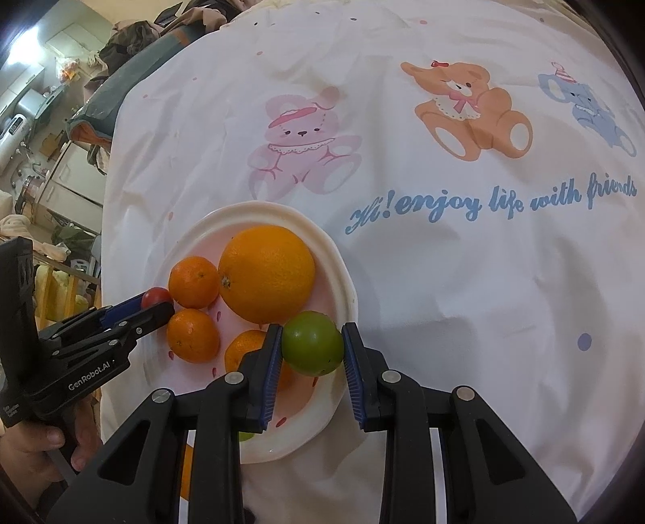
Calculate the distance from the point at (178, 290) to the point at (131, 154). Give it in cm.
approximately 30.8 centimeters
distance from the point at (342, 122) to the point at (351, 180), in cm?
approximately 7.1 centimeters
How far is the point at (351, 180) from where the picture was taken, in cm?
approximately 17.5 centimeters
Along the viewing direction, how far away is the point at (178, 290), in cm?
approximately 17.7 centimeters
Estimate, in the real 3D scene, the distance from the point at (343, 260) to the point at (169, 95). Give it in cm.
approximately 46.7 centimeters
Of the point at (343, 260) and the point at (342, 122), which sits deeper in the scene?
the point at (342, 122)
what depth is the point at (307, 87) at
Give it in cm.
approximately 22.8 centimeters
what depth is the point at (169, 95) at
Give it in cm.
approximately 32.6 centimeters
